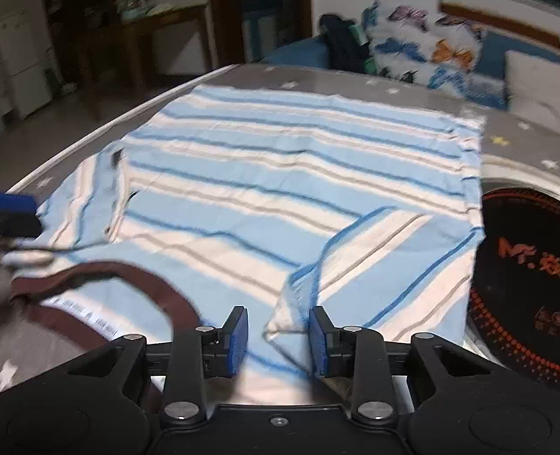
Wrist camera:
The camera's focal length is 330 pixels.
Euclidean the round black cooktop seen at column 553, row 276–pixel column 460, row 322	4.3 inches
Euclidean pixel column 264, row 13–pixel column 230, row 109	122.0 inches
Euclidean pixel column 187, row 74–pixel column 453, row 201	112.9 inches
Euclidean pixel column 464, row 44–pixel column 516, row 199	58.1 inches
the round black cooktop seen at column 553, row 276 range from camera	7.5 inches
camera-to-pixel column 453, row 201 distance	10.0 inches
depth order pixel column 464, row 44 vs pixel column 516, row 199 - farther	pixel column 464, row 44
